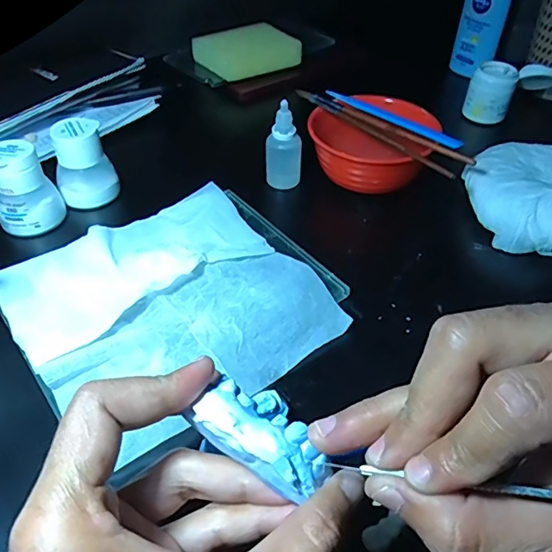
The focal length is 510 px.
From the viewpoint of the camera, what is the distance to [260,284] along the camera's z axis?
344 mm

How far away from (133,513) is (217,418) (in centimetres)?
4.8

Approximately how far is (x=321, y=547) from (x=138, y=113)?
467 mm

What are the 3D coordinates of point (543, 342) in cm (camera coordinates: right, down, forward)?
(8.4, 2.1, 16.1)

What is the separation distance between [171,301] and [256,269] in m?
0.061

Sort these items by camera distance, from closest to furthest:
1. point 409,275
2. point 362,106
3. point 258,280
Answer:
point 258,280, point 409,275, point 362,106

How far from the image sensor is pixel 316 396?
0.309 meters

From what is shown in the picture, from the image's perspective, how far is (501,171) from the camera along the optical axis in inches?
16.46

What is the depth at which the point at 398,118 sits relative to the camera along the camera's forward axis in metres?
0.440

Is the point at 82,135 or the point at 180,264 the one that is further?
the point at 82,135

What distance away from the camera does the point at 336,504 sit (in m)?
0.179

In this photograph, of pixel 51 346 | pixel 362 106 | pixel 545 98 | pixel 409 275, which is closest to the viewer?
pixel 51 346

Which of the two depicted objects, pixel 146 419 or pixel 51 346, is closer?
pixel 146 419

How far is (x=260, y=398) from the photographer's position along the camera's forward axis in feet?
0.910

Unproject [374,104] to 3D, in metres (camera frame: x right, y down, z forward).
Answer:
(0.088, -0.153, 0.457)

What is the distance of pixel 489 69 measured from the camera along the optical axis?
0.519 metres

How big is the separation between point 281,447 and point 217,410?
2.7 cm

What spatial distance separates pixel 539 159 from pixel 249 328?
0.956ft

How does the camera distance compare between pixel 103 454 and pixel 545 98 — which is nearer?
pixel 103 454

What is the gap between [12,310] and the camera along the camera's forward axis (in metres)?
0.320

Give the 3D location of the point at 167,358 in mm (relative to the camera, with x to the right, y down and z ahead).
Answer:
(-65, 50, 309)

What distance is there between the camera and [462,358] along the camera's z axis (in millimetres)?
160

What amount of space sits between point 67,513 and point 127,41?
616 millimetres
